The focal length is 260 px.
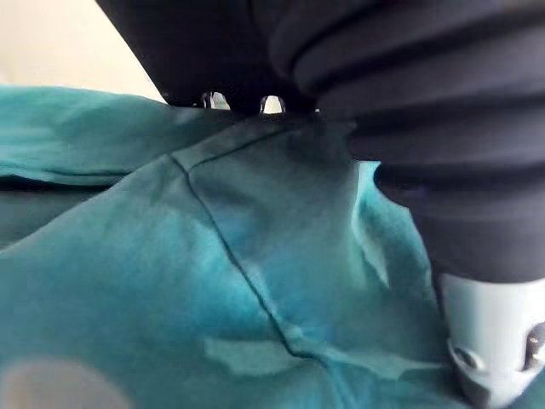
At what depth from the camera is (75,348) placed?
4.50 inches

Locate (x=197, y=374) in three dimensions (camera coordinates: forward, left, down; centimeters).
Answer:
(11.3, 3.6, 7.1)

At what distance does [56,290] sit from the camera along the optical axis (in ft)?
0.410

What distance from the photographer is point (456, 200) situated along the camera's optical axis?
2.90 inches

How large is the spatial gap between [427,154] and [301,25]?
0.048m

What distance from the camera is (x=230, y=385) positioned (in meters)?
0.110

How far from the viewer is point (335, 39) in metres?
0.069

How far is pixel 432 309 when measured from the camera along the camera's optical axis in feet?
0.435

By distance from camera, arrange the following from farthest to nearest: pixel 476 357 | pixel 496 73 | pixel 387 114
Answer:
pixel 476 357, pixel 387 114, pixel 496 73

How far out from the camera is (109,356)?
11.4 centimetres

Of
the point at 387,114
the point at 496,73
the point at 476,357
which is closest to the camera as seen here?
the point at 496,73

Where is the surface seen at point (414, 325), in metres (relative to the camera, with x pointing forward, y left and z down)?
(0.129, -0.068, 0.057)

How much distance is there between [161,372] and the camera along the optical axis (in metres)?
0.112

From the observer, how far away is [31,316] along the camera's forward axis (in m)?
0.118

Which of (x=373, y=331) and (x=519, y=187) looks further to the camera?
(x=373, y=331)

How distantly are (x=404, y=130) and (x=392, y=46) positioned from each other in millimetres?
23

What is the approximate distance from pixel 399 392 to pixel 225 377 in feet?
0.254

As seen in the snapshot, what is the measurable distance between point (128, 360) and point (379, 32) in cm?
15.1

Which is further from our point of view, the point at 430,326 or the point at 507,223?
the point at 430,326

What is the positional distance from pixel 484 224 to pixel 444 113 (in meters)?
0.033

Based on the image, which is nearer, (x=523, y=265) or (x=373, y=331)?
(x=523, y=265)

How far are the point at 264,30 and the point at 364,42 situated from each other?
27mm

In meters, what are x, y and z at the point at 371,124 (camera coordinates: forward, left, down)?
(0.081, -0.029, -0.028)
